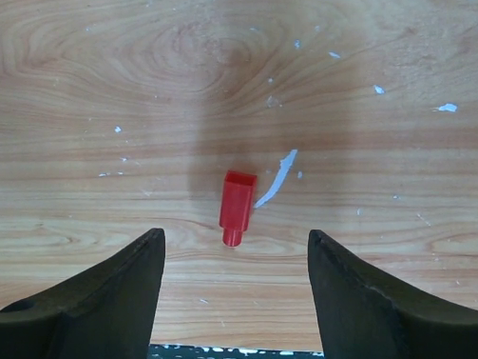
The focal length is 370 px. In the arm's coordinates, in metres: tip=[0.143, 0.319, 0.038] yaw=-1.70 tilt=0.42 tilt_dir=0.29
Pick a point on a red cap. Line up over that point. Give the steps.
Red cap: pixel (238, 191)
Where the gripper would land: (229, 219)
Offset right in the image ≈ 0.003 m
Offset up in the image ≈ 0.013 m
Image right, in the arm's axes = (cos(yaw), sin(yaw)) = (cos(-1.70), sin(-1.70)) = (-0.129, -0.992)
Image up, in the arm's axes = (-sin(yaw), cos(yaw)) = (0.992, -0.129)
Move = offset right · image right + offset up · image up = 0.003 · (-0.129, -0.992) + 0.013 · (0.992, -0.129) = (0.013, -0.005) m
New position = tip + move = (0.143, 0.319) + (0.013, -0.005) = (0.156, 0.314) m
Length of the move = √(0.013² + (-0.005)²) = 0.014 m
Lined up already (within 0.02 m)? 0.014 < 0.02, so yes
